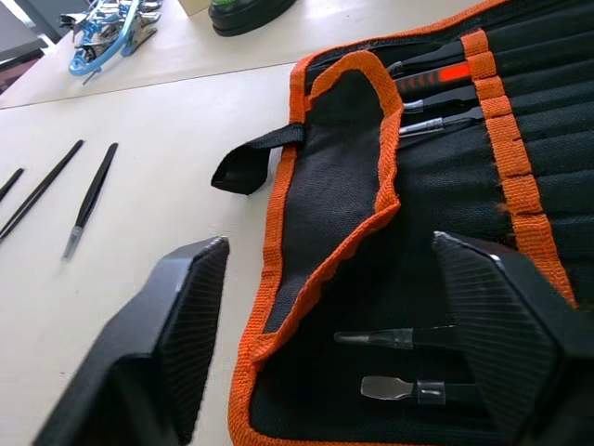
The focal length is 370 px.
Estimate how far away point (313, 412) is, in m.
0.114
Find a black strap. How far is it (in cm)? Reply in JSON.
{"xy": [250, 159], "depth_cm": 18.4}
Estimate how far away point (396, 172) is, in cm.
14.9
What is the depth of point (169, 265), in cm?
7.7
